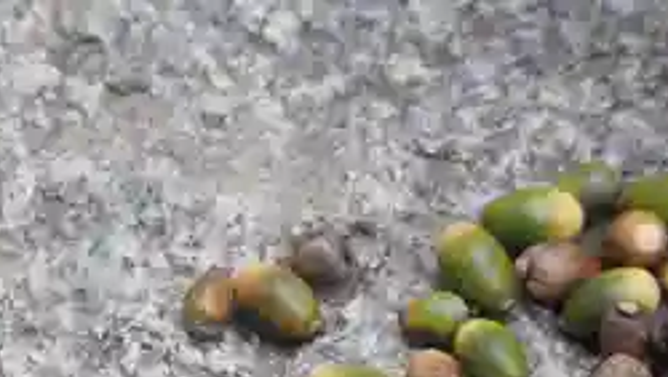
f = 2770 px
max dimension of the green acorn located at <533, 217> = 1.9 cm
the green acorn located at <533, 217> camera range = 52.1 cm
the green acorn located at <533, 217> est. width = 1.1 cm
